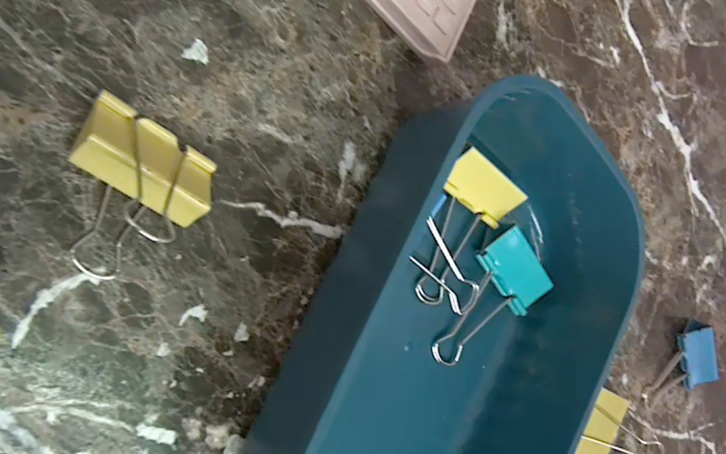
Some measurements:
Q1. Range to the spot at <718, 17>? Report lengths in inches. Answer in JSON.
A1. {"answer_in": 19.5}

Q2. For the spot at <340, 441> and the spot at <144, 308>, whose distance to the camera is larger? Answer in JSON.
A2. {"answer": "spot at <340, 441>"}

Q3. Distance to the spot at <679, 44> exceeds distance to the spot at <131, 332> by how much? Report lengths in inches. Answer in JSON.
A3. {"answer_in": 8.5}

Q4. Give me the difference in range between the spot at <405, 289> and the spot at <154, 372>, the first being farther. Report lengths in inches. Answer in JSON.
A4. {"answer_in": 2.9}

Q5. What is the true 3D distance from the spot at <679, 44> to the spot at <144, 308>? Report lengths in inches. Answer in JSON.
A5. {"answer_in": 16.1}

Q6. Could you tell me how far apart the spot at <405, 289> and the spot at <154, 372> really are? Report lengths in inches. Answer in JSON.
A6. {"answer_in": 5.3}

